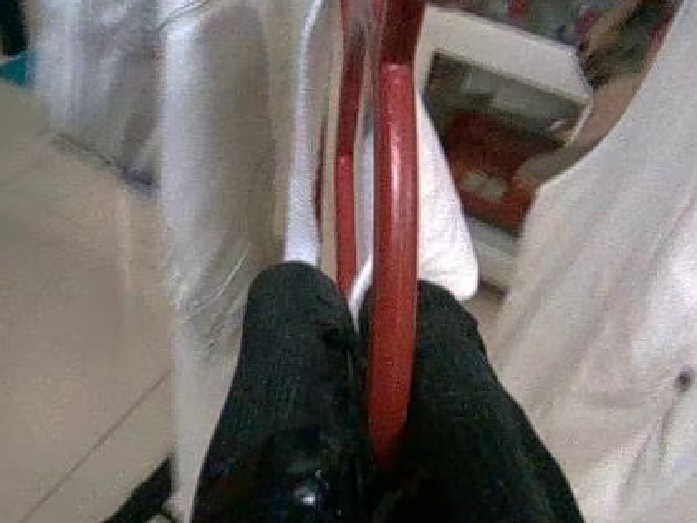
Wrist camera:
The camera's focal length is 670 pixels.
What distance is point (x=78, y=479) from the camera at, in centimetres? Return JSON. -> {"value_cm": 87.7}
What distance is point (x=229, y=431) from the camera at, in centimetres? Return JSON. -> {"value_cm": 6.4}
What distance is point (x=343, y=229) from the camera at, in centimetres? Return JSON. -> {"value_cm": 13.1}
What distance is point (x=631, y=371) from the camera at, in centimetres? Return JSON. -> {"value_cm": 42.1}
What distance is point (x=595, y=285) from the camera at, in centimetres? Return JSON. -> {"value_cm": 45.0}
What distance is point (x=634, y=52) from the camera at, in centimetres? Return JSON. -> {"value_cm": 43.8}
